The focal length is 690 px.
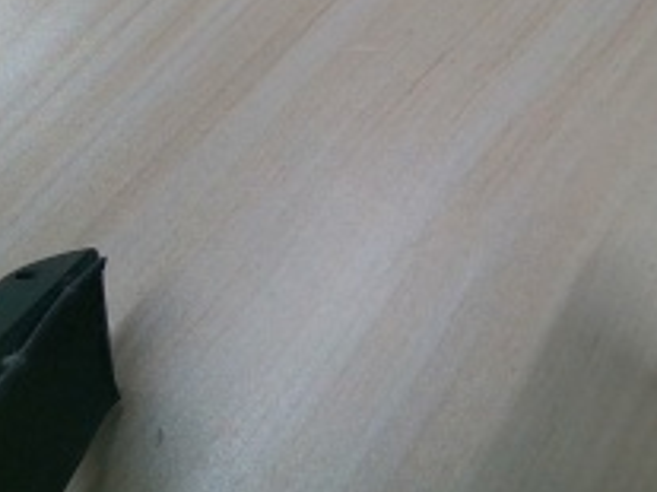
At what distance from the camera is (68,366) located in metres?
0.079

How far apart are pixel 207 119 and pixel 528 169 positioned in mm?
62

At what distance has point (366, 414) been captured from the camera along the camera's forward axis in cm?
11.0

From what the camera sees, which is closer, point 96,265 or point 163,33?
point 96,265

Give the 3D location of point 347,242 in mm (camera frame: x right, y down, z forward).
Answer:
(3, -1, 123)

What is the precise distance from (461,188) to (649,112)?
0.041 meters

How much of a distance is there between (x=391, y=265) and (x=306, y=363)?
0.076 ft

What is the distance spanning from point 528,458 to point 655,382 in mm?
26

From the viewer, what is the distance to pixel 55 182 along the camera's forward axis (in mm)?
127

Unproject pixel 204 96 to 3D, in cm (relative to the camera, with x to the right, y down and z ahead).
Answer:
(-2.5, -3.0, 13.6)

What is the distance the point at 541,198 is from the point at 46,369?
0.091 metres

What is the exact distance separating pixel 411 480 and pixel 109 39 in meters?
0.104

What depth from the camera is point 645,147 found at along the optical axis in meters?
0.131

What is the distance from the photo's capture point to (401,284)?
4.72 inches

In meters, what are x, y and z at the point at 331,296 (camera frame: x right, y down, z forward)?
(0.001, 0.009, 0.119)

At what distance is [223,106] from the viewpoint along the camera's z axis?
0.444 feet

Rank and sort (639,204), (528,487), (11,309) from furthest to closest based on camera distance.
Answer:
(639,204) > (528,487) > (11,309)

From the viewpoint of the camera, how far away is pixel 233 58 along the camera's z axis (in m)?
0.140

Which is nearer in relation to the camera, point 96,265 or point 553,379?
point 96,265

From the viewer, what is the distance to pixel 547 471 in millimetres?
107

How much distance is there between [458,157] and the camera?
5.16 inches

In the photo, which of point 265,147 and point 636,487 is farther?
point 265,147

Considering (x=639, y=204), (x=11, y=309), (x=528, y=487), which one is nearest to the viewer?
(x=11, y=309)
